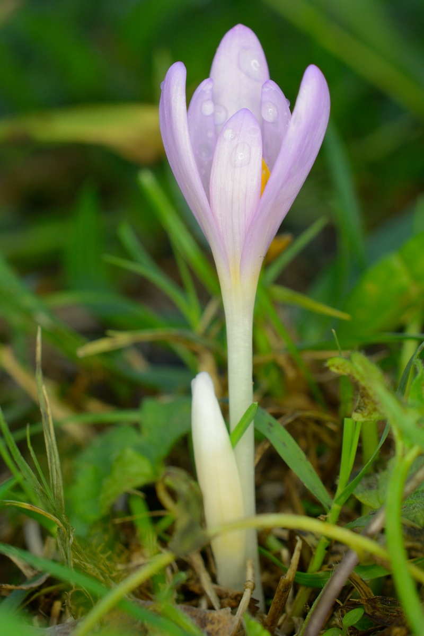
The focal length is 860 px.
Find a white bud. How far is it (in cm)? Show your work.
Pixel: (218, 480)
Edges: (201, 373), (235, 589)
Apparent size = √((235 - 201)² + (589 - 373)²) = 219 px
True size ≈ 4.3 cm
Distance = focal length · true size / apparent size = 860 · 4.3 / 219 = 16.9 cm
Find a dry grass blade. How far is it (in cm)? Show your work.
Pixel: (48, 431)
Edges: (38, 328), (62, 512)
Apparent size = √((62 - 38)² + (512 - 328)²) = 186 px
True size ≈ 3.8 cm
Distance = focal length · true size / apparent size = 860 · 3.8 / 186 = 17.6 cm
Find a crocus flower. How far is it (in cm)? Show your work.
Pixel: (243, 185)
Edges: (239, 25), (250, 555)
Apparent size = √((250 - 239)² + (555 - 25)²) = 530 px
True size ≈ 10.3 cm
Distance = focal length · true size / apparent size = 860 · 10.3 / 530 = 16.7 cm
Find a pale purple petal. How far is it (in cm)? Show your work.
Pixel: (290, 168)
Edges: (248, 274), (322, 74)
Apparent size = √((322 - 248)² + (274 - 74)²) = 213 px
True size ≈ 3.9 cm
Distance = focal length · true size / apparent size = 860 · 3.9 / 213 = 15.7 cm
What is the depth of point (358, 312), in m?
0.245
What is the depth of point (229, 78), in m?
0.178
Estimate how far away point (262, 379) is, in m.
0.238
